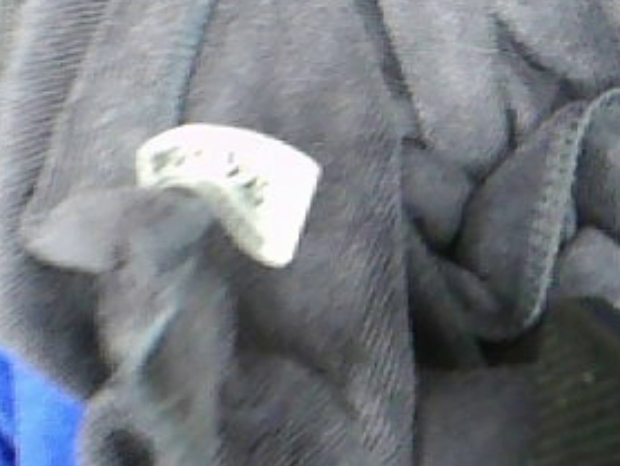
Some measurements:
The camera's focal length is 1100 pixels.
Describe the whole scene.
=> Soft grey fabric lies in folds across most of the view, with a stitched edge curving along the right side. A pale tag with dark, unreadable marks sits left of centre. There is a patch of bright blue in the lower left corner and a dark, ribbed-looking area in the lower right.
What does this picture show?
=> It shows a close-up of crumpled dark grey fabric with a small white tag on it.
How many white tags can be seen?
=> There is one white tag.
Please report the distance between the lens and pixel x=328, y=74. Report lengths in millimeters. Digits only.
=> 231
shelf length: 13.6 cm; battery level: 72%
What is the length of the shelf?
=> The shelf length is given as 13.6 cm.
